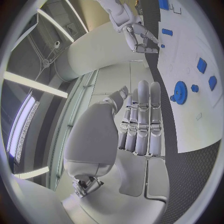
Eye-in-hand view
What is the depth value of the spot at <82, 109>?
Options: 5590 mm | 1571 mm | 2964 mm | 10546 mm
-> 1571 mm
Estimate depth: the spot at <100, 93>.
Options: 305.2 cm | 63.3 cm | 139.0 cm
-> 139.0 cm
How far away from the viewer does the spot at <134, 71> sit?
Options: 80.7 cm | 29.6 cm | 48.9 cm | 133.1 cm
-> 133.1 cm
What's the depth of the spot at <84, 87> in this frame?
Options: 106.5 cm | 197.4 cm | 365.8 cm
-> 197.4 cm
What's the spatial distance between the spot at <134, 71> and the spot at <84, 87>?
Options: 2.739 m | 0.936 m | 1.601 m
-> 1.601 m
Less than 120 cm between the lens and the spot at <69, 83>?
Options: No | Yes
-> No
